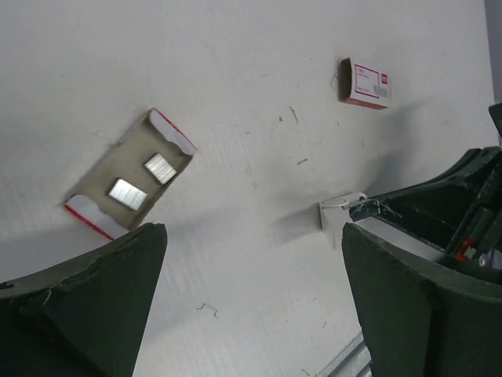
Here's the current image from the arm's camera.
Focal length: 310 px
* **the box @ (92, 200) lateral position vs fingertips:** 0.086 m to the left.
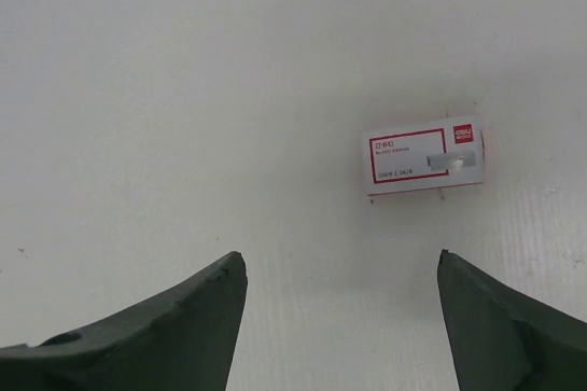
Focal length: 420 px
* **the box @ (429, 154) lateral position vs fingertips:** 0.048 m to the right.
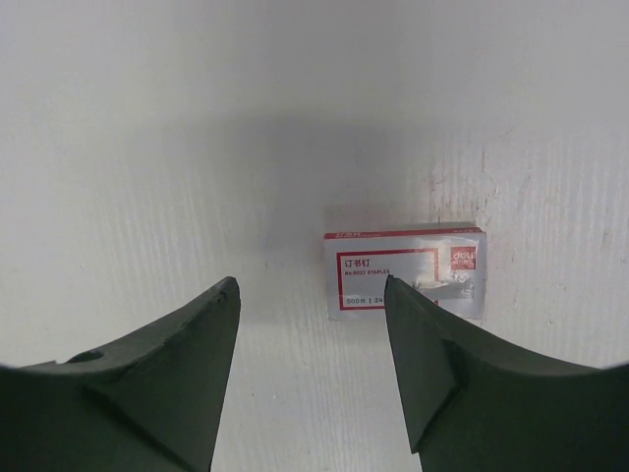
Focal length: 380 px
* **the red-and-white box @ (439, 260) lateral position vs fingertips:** 0.054 m to the right.
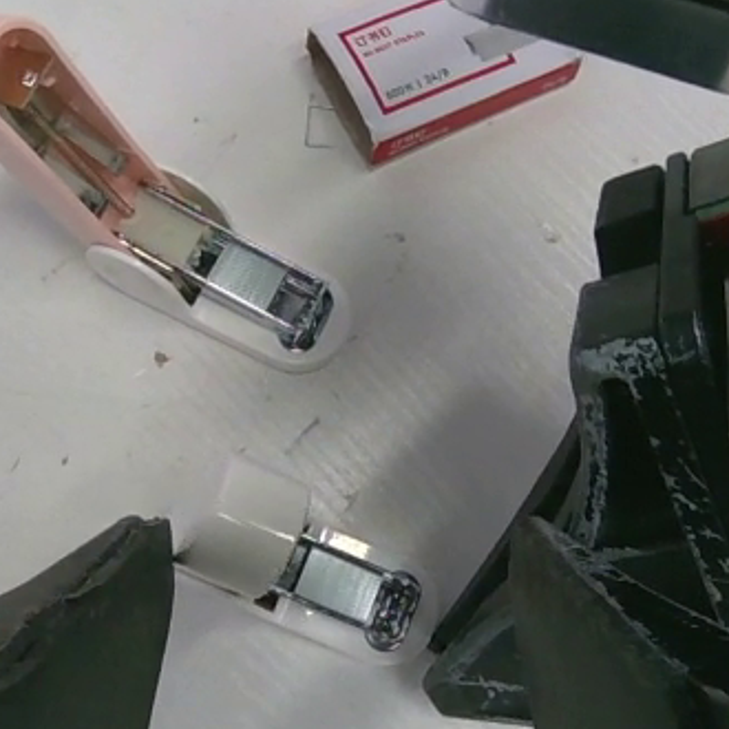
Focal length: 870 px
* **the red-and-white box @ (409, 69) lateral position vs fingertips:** 0.017 m to the right.
